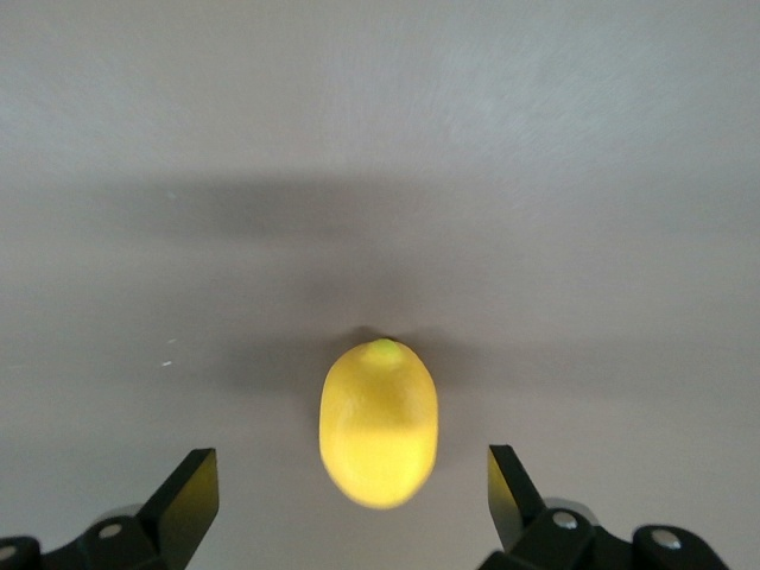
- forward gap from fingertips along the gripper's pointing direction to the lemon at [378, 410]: 1.7 in
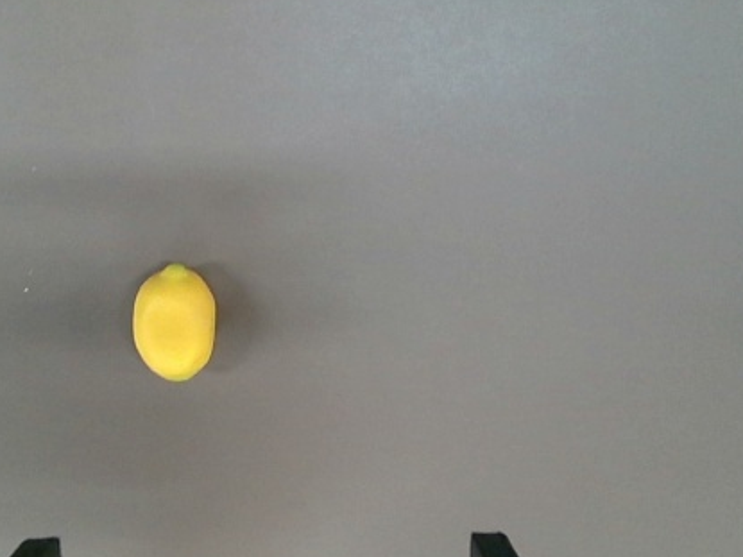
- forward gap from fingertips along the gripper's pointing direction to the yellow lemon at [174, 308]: 13.5 in
